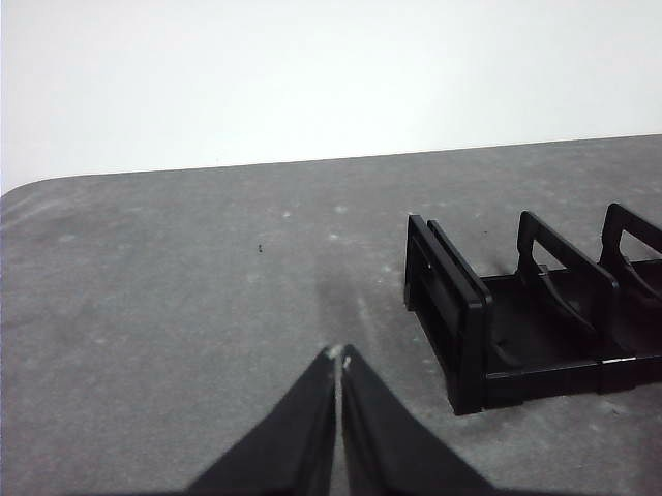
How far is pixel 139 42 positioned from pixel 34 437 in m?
0.541

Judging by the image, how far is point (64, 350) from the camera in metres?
0.343

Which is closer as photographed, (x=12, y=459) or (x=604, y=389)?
(x=12, y=459)

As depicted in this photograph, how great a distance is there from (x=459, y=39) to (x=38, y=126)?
61.4 centimetres

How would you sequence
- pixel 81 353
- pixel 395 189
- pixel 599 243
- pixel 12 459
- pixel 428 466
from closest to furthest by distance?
1. pixel 428 466
2. pixel 12 459
3. pixel 81 353
4. pixel 599 243
5. pixel 395 189

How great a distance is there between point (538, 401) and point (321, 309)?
6.64 inches

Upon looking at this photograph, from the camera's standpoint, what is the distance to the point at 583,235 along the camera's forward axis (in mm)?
474

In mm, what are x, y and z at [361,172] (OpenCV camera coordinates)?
(32, -109, 668)

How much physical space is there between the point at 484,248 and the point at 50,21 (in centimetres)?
62.0

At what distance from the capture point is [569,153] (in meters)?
0.702

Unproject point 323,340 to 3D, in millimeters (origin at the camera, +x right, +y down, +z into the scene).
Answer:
(-11, 67, 342)

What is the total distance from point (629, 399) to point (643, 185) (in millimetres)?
399

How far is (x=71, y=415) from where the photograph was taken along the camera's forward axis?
0.944ft

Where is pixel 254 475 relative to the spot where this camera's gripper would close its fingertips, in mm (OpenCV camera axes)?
(-13, 4, -53)

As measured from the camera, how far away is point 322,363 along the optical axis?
0.357 ft

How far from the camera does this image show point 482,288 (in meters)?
0.256

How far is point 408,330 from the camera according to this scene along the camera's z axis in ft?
1.147

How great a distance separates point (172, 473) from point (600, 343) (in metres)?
0.254

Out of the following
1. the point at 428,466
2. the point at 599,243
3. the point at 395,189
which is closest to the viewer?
the point at 428,466

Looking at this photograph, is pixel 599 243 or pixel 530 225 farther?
pixel 599 243

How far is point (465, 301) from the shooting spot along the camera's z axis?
9.70 inches

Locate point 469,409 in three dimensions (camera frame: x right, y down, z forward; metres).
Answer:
(0.076, 0.095, 0.276)

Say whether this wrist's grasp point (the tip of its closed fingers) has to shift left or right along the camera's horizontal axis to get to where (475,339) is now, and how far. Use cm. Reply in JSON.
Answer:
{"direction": "right", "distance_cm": 7.3}

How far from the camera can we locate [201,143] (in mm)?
705

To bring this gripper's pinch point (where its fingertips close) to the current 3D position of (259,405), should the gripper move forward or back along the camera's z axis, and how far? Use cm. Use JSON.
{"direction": "forward", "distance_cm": 16.6}

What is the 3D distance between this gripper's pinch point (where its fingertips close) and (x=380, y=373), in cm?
19.5

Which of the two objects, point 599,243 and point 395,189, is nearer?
point 599,243
